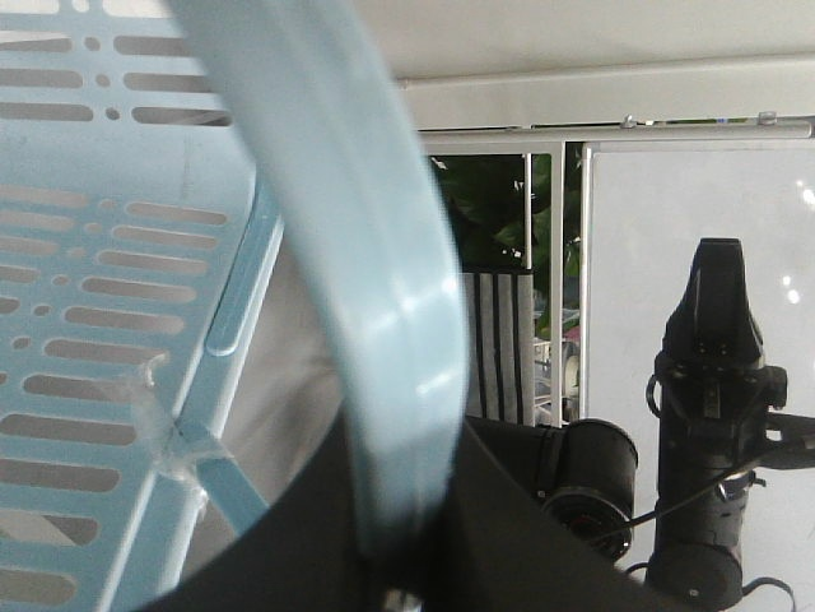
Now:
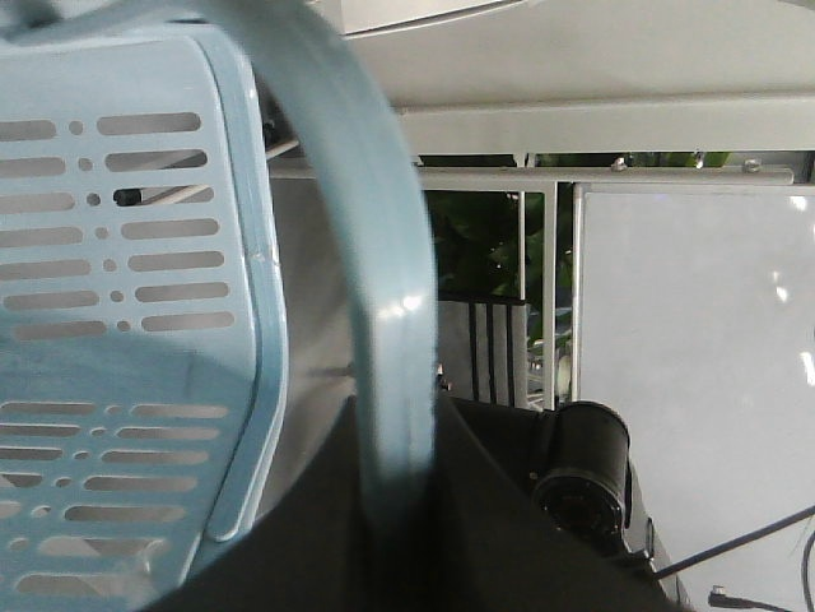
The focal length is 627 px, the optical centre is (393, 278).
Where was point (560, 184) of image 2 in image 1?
[568, 145]
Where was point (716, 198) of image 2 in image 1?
[729, 156]
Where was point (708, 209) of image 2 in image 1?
[721, 168]
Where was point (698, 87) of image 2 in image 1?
[708, 51]
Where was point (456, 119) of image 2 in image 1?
[461, 90]
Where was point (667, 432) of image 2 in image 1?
hidden
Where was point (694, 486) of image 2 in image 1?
hidden
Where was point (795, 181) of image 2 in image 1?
[812, 134]
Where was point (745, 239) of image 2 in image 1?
[759, 198]
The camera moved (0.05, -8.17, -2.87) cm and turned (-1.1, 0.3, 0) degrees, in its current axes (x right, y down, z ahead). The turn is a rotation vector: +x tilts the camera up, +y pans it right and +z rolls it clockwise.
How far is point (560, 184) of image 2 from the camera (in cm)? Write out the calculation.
In image 1: (568, 145)
Lens distortion: small
With the camera's turn undone = (568, 145) rotated by (1.1, -0.3, 0) degrees = (565, 133)
Parallax in y = 133 - 184 = -51 px
Pixels from centre = 133 - 278 = -145 px
Depth = (focal length * move down - pixels from centre * move ahead) / parallax = (627 * (-8.17) - (-145) * (-2.87)) / (-51) = (-5122.59 - 416.15) / (-51) = -5538.74 / (-51) = 108.6 cm
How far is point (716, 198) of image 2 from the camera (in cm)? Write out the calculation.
In image 1: (729, 156)
Lens distortion: small
With the camera's turn undone = (729, 156) rotated by (1.1, -0.3, 0) degrees = (726, 144)
Parallax in y = 144 - 198 = -54 px
Pixels from centre = 144 - 278 = -134 px
Depth = (focal length * move down - pixels from centre * move ahead) / parallax = (627 * (-8.17) - (-134) * (-2.87)) / (-54) = (-5122.59 - 384.58) / (-54) = -5507.17 / (-54) = 102.0 cm
